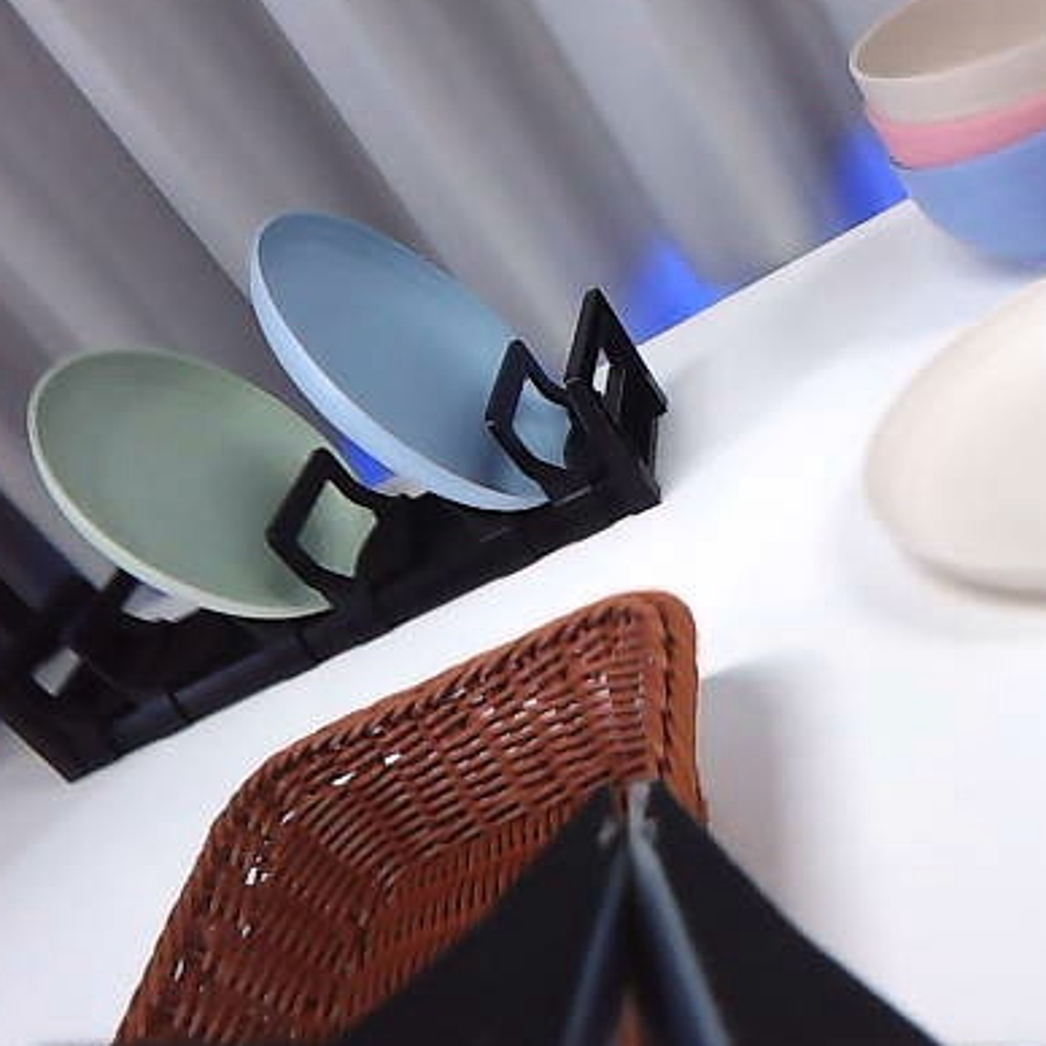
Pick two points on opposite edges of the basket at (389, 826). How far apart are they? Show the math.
Physical size: about 20.5 cm
Edges: (135, 996), (694, 664)
Size in pixels = sqrt((694 - 135)^2 + (996 - 664)^2) = 650 px
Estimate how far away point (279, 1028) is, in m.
0.402
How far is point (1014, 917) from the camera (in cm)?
31.4
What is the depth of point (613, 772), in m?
0.426
